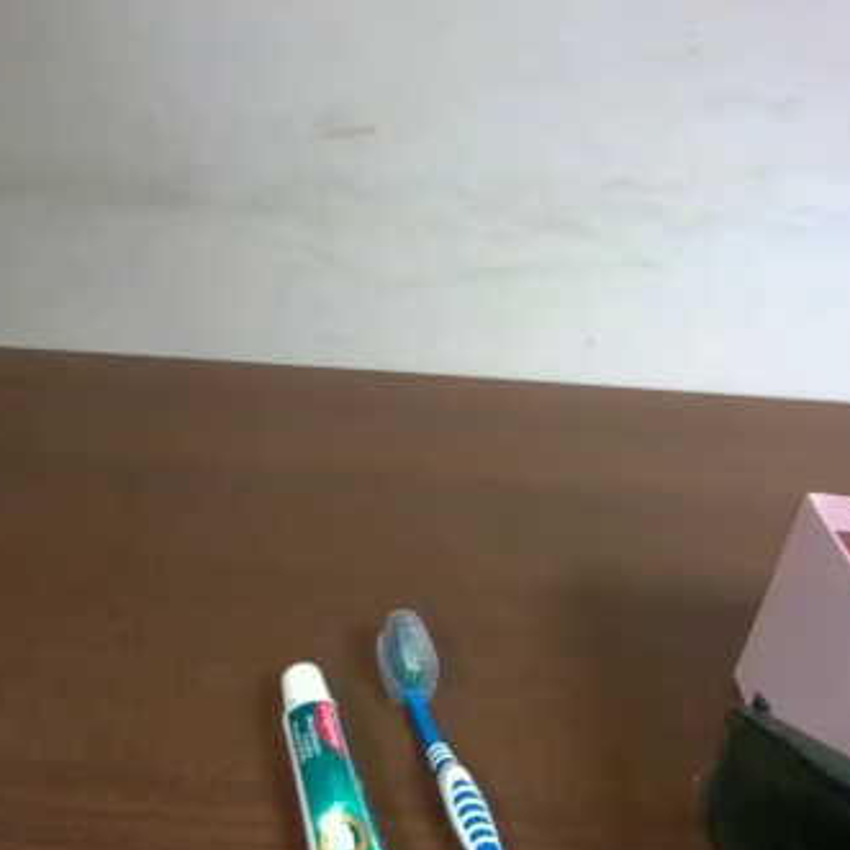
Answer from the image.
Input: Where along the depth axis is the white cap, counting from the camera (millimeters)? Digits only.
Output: 309
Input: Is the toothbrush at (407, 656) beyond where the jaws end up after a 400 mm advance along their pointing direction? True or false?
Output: false
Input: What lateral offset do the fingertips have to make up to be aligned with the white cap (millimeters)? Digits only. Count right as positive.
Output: -4
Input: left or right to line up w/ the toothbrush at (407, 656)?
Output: right
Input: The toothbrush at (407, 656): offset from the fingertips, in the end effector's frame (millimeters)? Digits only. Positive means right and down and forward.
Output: (37, 141, 192)
